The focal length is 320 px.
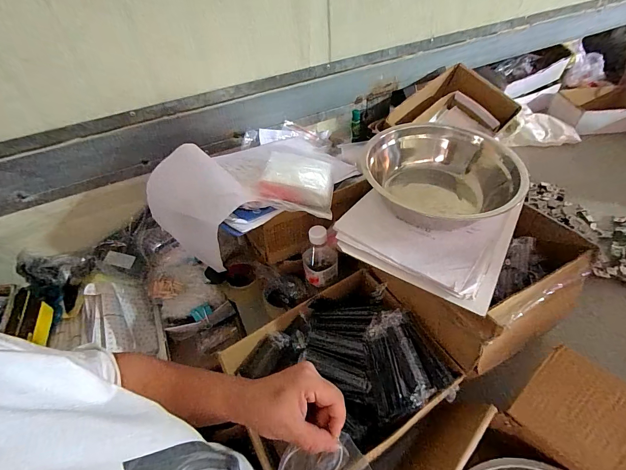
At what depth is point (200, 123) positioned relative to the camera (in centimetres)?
68.3

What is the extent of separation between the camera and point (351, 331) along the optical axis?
548 millimetres

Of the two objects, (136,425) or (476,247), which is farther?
(476,247)

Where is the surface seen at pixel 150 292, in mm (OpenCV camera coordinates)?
(-369, 133, 731)

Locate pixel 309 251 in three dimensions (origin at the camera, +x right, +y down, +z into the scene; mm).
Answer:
(-6, 32, 604)

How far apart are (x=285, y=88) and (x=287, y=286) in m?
0.436

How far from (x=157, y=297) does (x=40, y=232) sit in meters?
0.279

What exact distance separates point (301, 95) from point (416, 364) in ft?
1.987

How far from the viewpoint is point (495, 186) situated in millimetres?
493

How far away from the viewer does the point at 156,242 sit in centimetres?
75.3

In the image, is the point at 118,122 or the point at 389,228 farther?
the point at 118,122

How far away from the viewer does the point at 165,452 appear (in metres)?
0.261

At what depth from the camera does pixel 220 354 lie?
0.514m

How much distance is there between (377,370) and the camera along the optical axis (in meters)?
0.505

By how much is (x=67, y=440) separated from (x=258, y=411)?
6.09 inches

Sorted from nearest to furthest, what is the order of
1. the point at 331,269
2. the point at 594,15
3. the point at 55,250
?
the point at 331,269 < the point at 55,250 < the point at 594,15

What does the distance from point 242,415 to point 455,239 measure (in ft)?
1.238

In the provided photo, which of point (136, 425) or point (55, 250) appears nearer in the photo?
point (136, 425)

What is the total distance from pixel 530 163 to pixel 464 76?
2.071 feet

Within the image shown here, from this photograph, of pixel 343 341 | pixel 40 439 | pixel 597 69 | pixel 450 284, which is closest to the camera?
pixel 40 439

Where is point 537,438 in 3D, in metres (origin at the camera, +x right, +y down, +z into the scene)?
(0.305, 0.276, 0.416)

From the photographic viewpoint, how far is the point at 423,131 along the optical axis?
571 millimetres

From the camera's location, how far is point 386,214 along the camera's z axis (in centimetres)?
51.7
